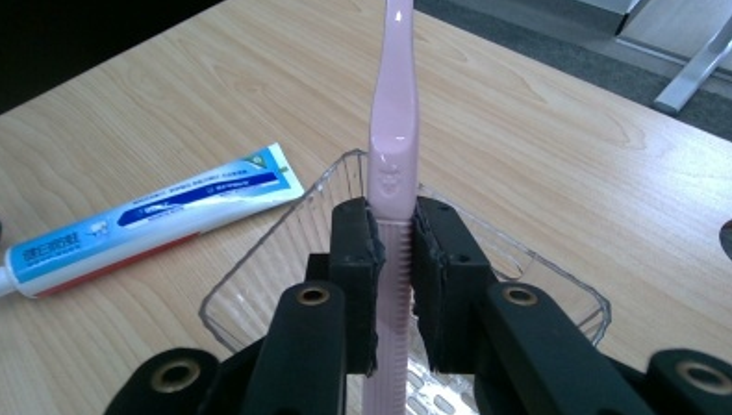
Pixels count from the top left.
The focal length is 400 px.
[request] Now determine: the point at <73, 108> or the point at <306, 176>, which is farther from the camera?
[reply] point at <73, 108>
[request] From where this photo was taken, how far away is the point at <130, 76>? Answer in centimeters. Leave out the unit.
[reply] 39.9
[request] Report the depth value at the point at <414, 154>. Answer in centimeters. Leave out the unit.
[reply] 9.6
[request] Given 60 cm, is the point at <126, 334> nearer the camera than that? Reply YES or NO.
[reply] YES
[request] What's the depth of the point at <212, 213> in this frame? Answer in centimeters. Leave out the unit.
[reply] 27.4
